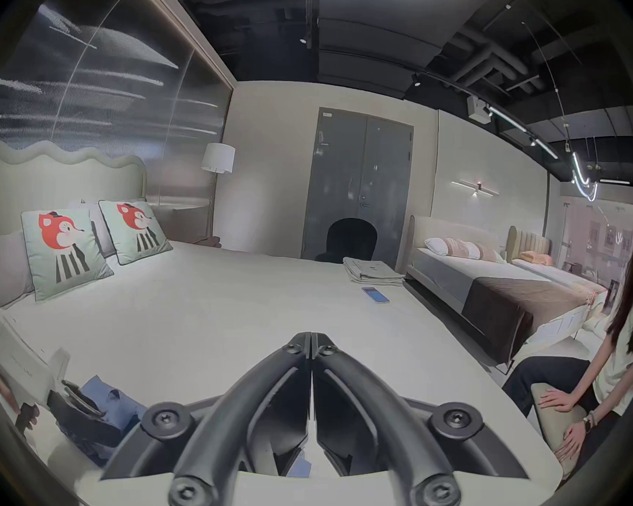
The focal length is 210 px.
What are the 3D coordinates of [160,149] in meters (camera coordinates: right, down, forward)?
(-1.466, -0.948, 1.423)

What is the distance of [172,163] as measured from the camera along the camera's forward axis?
1.659 metres

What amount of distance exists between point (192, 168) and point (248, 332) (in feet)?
7.681

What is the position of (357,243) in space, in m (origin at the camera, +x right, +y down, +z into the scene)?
(0.398, -0.090, 1.973)

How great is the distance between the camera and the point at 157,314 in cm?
49.7

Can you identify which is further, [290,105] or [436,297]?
[290,105]

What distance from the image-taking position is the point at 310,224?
9.460ft

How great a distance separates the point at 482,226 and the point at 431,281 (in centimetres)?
189.2

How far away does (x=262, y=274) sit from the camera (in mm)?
989

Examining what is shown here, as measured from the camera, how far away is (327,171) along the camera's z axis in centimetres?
272.4

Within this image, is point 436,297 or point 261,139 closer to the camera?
point 436,297

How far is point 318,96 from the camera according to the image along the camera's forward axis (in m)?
2.454

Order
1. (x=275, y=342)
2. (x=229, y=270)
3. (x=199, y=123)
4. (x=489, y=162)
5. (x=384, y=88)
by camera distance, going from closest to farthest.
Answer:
(x=275, y=342) < (x=229, y=270) < (x=199, y=123) < (x=384, y=88) < (x=489, y=162)

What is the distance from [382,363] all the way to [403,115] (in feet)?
10.896

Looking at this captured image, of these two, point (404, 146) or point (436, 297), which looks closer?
point (436, 297)

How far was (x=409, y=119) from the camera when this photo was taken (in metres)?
2.523

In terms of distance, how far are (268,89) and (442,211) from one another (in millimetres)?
3266

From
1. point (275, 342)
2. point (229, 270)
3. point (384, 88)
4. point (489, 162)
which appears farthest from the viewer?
point (489, 162)

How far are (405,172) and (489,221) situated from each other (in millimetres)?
1877

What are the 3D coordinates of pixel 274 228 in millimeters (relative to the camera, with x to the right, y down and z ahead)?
(-589, -344, 2882)

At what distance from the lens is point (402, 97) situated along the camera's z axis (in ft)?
8.003

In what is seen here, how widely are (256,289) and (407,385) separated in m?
0.640

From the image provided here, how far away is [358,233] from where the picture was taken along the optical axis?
199.9 cm
